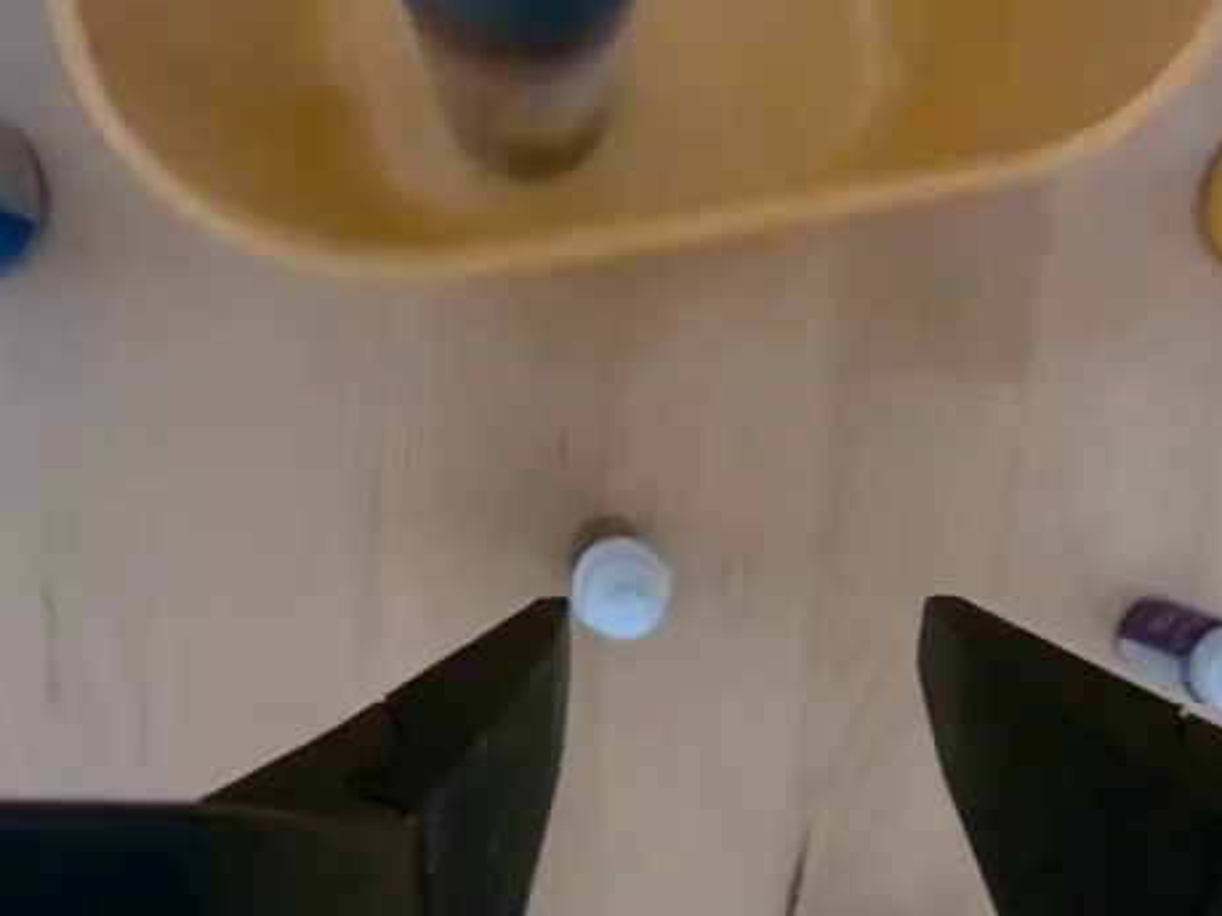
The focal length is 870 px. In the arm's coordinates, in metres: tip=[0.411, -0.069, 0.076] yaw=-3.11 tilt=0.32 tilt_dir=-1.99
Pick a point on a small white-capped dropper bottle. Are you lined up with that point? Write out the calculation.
Small white-capped dropper bottle: pixel (616, 587)
Going straight down, the gripper lands at: (670, 585)
Gap right in the image ~ -0.010 m
Gap up in the image ~ -0.001 m
Image right, in the arm's axes = (cos(yaw), sin(yaw)) = (cos(-3.11), sin(-3.11)) = (-1.000, -0.032)
Image up, in the arm's axes = (-sin(yaw), cos(yaw)) = (0.032, -1.000)
Move = gap right * image right + gap up * image up = -0.010 * (-1.000, -0.032) + (-0.001) * (0.032, -1.000) = (0.010, 0.001) m
New position = tip + move = (0.411, -0.069) + (0.010, 0.001) = (0.421, -0.068) m
Distance to move = sqrt(0.010**2 + 0.001**2) = 0.010 m
Lined up (within 0.02 m)? 0.010 < 0.02, so yes
